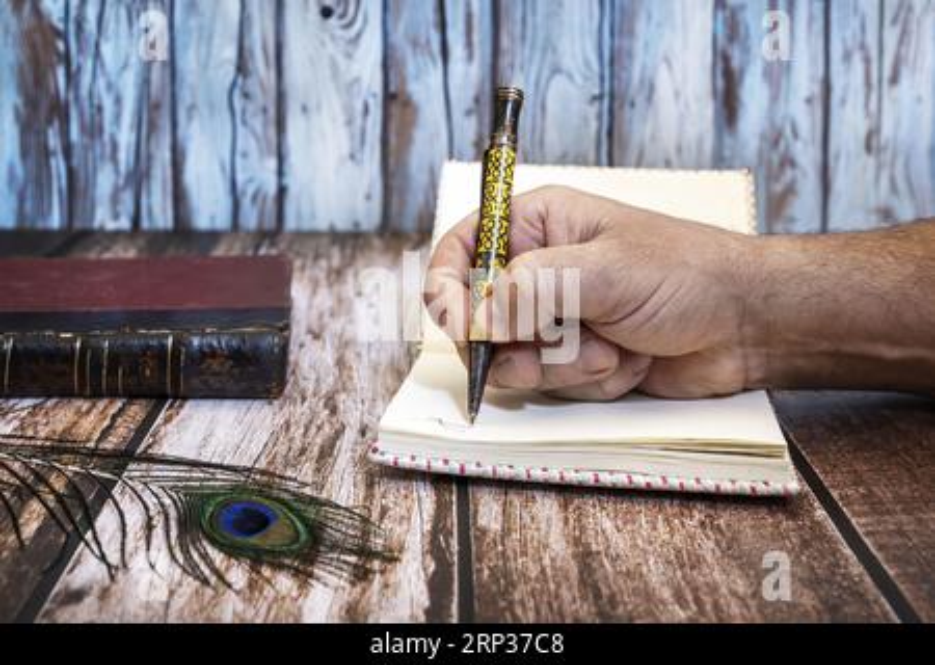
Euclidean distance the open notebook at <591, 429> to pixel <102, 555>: 0.171 meters
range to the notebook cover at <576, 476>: 0.649 meters
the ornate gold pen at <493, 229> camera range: 0.692 meters
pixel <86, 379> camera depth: 0.720 meters
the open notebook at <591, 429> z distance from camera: 0.662 meters
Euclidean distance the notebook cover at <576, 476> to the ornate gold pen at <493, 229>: 0.099 meters
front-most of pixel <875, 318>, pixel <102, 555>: Pixel <102, 555>
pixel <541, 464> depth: 0.650 meters
